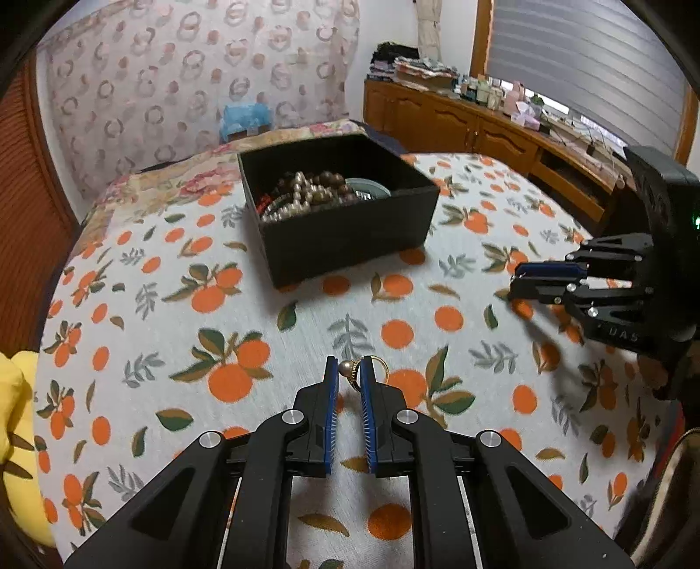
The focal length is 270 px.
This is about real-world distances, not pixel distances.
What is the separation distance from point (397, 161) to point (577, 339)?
219mm

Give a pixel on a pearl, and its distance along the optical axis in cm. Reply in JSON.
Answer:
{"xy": [345, 368], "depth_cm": 12.9}

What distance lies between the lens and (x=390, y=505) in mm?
103

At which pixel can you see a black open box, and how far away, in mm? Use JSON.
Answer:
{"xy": [350, 237], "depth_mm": 174}

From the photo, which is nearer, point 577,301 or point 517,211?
point 577,301

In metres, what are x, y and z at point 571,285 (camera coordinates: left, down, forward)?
(-0.147, -0.008, 0.133)

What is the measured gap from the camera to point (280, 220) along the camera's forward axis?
0.459 feet

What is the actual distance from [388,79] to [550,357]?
219.3 cm

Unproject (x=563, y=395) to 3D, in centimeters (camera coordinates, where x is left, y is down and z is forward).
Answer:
(-15.2, 6.9, 13.7)

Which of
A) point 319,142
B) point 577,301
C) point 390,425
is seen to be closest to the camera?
point 390,425

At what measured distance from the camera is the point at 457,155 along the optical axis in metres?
0.364

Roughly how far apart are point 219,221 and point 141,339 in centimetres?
13.2

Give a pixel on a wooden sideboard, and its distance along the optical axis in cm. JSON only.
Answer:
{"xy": [481, 131], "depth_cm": 110.4}

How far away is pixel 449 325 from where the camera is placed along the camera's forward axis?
0.170m

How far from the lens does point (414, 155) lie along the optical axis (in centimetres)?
33.7

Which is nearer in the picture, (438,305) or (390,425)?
(390,425)

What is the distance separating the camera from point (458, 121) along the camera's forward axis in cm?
119.5

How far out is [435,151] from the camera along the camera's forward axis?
1.454m

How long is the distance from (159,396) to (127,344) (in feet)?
0.182

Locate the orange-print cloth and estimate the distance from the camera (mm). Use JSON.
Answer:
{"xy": [263, 333], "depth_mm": 160}

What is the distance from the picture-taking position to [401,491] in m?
0.107
